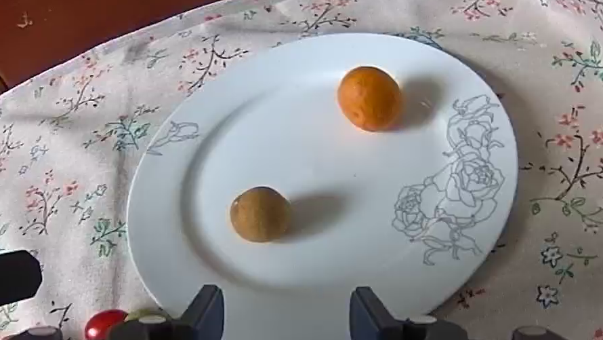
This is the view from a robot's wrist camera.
1. From this photo, how wide is the orange fruit, in mm? Just the number.
35
2. Measure how far the orange fruit at column 369, row 98 and the white plate at column 223, row 157 are from each other. Answer in mm. Just the number.
89
